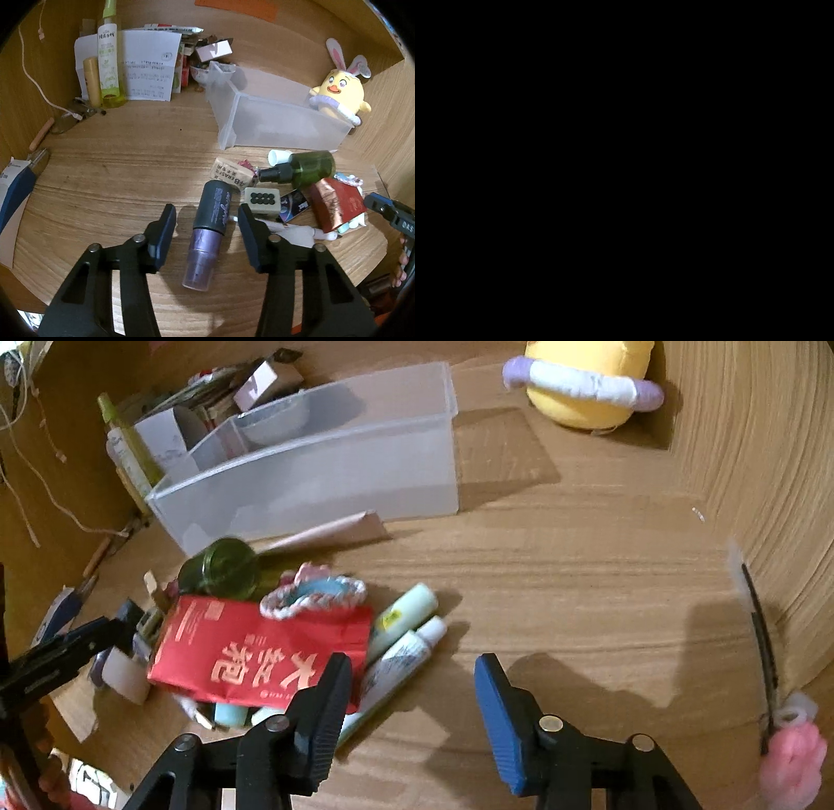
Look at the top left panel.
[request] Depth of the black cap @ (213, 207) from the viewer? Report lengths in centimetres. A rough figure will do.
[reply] about 11 centimetres
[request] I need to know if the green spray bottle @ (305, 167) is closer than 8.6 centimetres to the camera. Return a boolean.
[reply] false
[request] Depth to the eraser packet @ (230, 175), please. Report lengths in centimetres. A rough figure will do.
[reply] about 16 centimetres
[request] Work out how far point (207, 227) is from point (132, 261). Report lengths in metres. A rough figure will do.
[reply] about 0.06 metres
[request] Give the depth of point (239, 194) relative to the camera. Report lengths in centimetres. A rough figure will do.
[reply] about 15 centimetres
